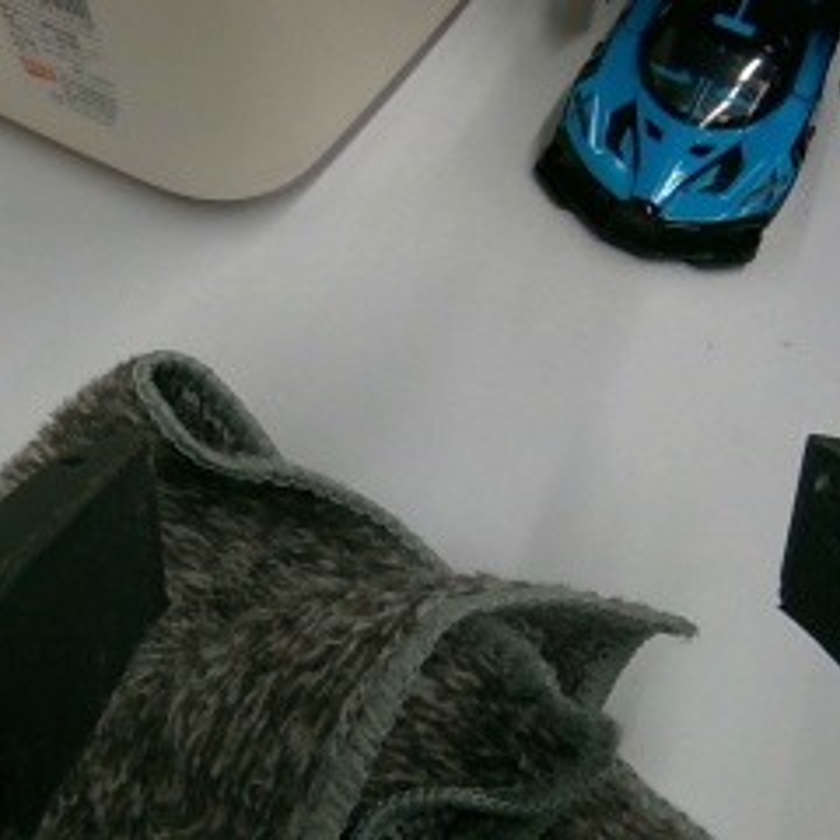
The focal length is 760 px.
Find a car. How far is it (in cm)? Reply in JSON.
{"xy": [670, 162], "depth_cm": 20.4}
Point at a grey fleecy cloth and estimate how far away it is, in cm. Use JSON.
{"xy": [362, 691], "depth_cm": 10.4}
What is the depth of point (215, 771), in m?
0.11
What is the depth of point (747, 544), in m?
0.17
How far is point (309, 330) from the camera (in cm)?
19.1
